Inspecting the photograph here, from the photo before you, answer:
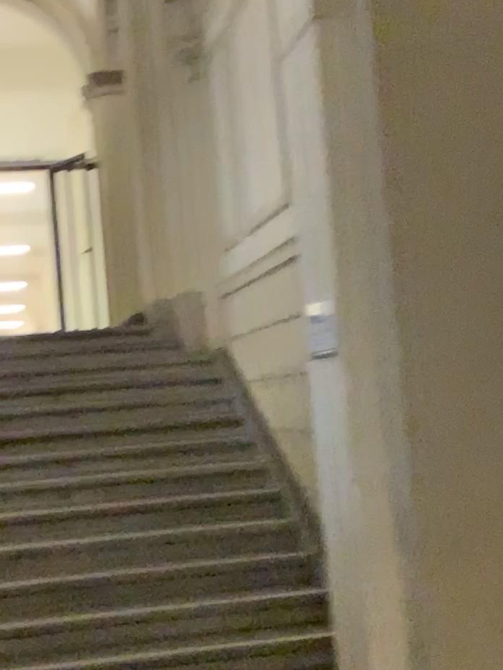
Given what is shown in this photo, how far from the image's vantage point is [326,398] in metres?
4.81

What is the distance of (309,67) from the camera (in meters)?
4.75

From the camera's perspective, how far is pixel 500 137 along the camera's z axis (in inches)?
186

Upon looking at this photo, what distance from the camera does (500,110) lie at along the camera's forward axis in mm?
4751

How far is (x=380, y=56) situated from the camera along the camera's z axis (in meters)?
4.66

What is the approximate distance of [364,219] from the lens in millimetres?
4634

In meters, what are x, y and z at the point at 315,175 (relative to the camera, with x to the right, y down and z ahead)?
(0.26, -0.65, 4.73)

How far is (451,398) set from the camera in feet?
15.1

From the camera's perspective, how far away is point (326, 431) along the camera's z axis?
15.8 feet

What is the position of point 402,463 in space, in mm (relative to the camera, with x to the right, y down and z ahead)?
(586, 500, 4548)

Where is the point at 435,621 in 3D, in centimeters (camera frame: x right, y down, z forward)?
(71, 111, 453)

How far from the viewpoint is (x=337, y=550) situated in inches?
189
